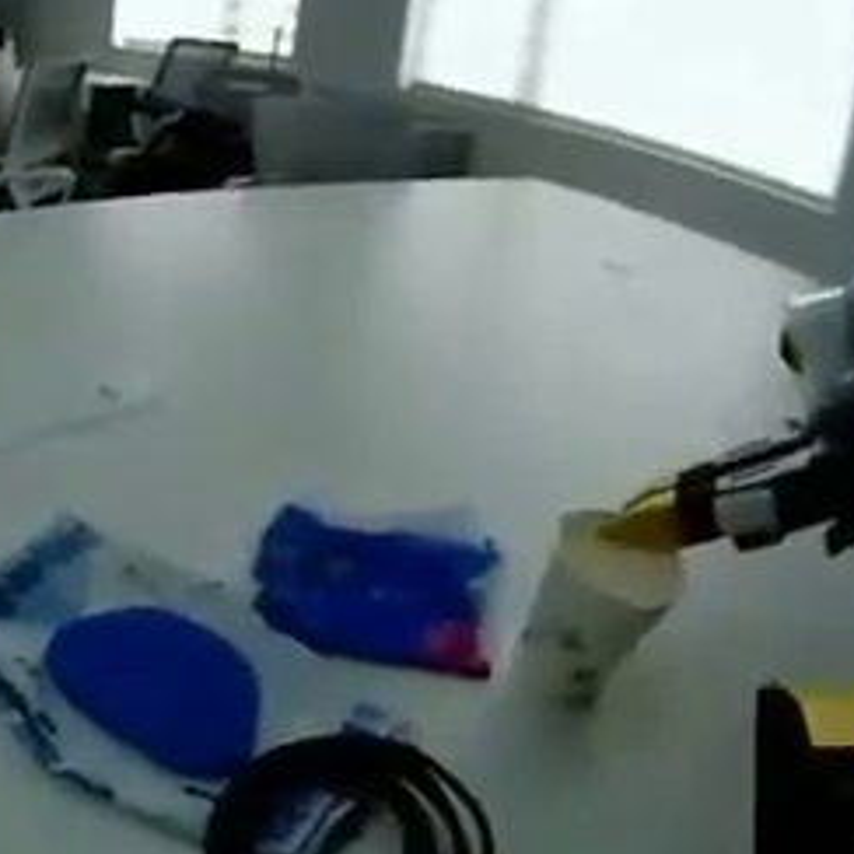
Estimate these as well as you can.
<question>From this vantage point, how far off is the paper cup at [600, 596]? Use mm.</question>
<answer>In this image, the depth of the paper cup at [600, 596] is roughly 310 millimetres.</answer>
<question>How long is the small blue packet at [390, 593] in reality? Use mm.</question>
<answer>Taking its longest dimension, the small blue packet at [390, 593] measures about 122 millimetres.</answer>
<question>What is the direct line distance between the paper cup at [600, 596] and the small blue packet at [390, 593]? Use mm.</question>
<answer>The paper cup at [600, 596] and the small blue packet at [390, 593] are 119 millimetres apart.</answer>
